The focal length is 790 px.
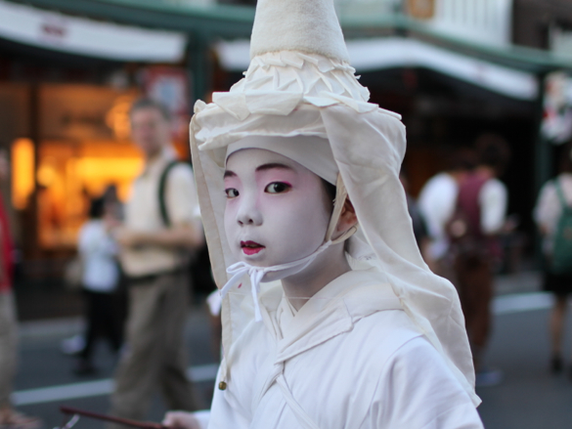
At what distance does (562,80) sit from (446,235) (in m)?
10.4

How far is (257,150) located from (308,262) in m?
0.25

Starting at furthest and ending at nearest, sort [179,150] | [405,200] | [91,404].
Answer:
[179,150], [91,404], [405,200]

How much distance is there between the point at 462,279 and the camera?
6565 millimetres

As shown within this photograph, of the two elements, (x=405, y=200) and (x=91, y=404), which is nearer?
(x=405, y=200)

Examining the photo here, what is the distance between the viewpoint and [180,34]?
11191 mm

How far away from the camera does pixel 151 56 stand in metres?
10.7

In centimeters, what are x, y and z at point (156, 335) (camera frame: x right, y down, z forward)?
(-71, 66, 427)

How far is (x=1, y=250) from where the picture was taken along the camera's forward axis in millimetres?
5230

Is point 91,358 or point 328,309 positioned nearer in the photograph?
point 328,309

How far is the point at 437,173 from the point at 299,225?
17.7 m

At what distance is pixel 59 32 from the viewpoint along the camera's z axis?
9.83 meters

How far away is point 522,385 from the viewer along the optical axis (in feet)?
21.9

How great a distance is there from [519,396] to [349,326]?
516 centimetres

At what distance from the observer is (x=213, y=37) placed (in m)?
11.6

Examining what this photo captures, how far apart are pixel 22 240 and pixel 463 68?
319 inches

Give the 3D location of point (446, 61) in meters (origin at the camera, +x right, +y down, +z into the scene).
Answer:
(2.73, -2.61, 13.70)

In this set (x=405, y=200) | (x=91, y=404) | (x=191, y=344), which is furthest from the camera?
(x=191, y=344)

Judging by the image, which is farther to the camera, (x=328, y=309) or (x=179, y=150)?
(x=179, y=150)

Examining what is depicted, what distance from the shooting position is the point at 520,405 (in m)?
6.01

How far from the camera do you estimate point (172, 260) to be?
14.1ft

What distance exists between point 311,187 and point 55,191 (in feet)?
40.1

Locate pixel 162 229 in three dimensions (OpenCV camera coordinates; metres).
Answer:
(-0.67, 0.08, 4.29)
